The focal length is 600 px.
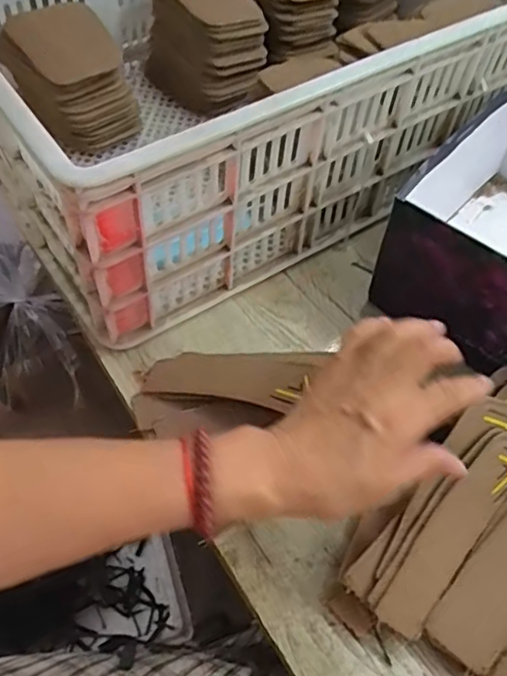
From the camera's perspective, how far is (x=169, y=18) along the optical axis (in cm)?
67.4

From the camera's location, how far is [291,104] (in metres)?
0.422

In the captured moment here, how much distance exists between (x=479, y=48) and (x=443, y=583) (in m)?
0.437

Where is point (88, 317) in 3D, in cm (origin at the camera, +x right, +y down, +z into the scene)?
(-14.3, -1.7, 51.9)

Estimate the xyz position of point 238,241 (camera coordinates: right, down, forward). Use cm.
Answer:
(-1.4, -8.3, 51.7)

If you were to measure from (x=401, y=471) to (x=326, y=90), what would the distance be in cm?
27.0

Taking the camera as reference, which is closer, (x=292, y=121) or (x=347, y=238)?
(x=292, y=121)

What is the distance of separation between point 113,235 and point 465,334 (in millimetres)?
292

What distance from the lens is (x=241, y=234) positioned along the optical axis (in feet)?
1.698

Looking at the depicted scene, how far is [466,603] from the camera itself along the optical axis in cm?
38.4

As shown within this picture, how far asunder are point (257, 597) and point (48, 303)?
654mm

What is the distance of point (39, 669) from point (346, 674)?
0.207 meters

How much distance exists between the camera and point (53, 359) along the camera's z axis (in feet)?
2.888

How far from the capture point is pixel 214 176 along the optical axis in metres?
0.436

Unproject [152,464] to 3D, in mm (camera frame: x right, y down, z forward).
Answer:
(-55, 69, 325)

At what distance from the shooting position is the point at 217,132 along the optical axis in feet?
1.298

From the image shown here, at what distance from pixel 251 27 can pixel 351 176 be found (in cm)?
23.9

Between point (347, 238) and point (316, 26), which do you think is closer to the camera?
point (347, 238)

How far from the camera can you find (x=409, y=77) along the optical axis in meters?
0.496

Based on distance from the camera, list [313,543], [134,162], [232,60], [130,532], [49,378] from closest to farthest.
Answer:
1. [130,532]
2. [134,162]
3. [313,543]
4. [232,60]
5. [49,378]

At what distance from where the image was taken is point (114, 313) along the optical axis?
483 millimetres

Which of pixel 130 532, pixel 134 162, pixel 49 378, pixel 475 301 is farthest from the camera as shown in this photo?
pixel 49 378

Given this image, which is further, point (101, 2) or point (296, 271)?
point (101, 2)
